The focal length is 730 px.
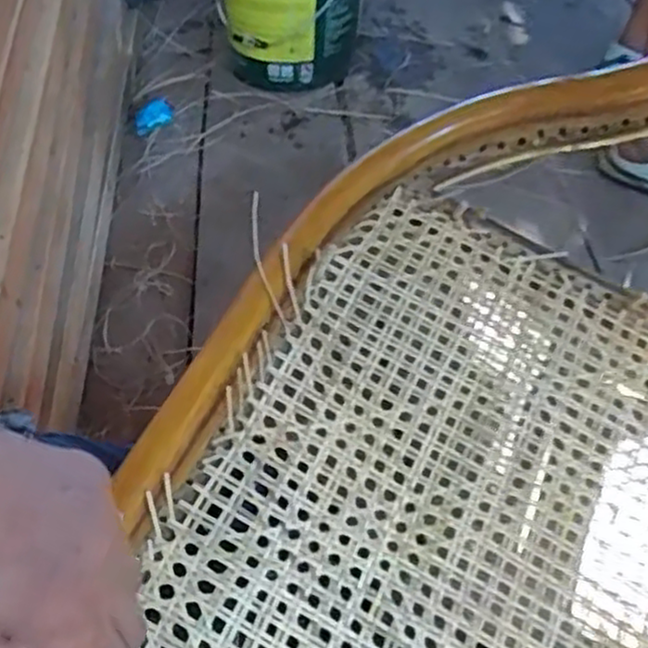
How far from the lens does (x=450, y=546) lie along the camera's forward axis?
16.55 inches

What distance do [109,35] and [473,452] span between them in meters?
1.25

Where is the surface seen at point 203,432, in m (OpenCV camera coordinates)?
(-0.069, 0.063, 0.411)

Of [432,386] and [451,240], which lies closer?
[432,386]

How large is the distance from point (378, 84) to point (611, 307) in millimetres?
1082

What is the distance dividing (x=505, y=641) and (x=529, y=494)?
0.09 m

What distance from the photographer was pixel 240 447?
412mm

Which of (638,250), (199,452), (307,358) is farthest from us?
(638,250)

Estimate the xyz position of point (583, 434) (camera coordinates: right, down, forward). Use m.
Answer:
(0.161, 0.072, 0.490)

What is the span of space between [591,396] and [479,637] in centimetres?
18.3

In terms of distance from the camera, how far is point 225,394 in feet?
1.40

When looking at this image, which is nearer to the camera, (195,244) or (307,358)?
(307,358)

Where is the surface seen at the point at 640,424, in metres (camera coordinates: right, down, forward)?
(0.200, 0.067, 0.506)

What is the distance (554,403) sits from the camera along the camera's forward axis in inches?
19.39

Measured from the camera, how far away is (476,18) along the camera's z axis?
1722mm

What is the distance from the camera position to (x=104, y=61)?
1347mm

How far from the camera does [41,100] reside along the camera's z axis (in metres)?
1.00

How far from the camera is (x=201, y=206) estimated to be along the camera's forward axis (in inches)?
49.42

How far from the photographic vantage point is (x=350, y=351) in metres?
0.47

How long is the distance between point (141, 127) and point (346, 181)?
3.136 ft

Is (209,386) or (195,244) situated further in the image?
(195,244)

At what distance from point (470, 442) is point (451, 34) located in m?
1.36

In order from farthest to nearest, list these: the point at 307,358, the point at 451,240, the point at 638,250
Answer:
the point at 638,250 → the point at 451,240 → the point at 307,358
